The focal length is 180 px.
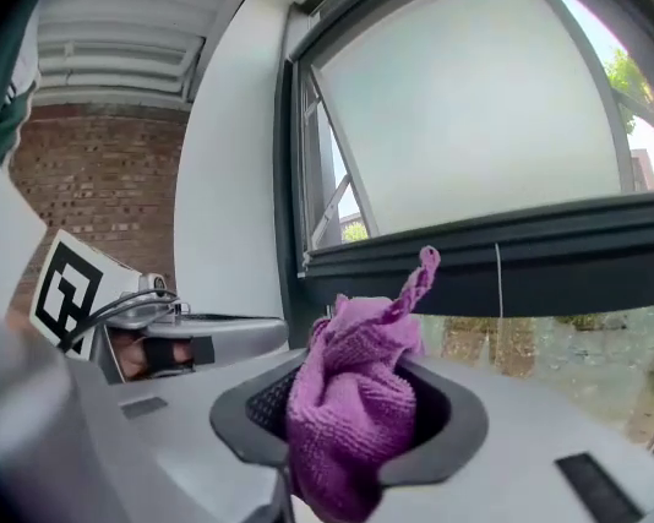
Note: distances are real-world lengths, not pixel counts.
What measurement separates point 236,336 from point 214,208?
1.262ft

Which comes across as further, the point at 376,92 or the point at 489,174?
the point at 376,92

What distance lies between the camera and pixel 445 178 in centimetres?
36.8

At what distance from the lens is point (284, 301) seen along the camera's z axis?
18.90 inches

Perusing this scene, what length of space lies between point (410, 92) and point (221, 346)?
0.65 m

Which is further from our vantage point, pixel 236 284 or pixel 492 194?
pixel 236 284

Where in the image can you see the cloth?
(359,402)

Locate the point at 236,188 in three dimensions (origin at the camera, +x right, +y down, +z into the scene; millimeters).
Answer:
(-231, -182, 433)

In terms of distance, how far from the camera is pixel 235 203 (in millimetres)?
431

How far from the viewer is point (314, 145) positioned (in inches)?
20.65

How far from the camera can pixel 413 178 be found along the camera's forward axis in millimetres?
432

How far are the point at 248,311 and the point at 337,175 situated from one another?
50.5 cm

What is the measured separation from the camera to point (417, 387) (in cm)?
6.4

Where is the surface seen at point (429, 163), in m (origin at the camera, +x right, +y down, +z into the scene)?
(0.254, -0.250, 0.388)

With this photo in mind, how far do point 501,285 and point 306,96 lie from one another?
731 millimetres

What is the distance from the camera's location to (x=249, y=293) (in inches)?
17.50

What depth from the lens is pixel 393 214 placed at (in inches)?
19.82

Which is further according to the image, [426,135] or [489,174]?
[426,135]
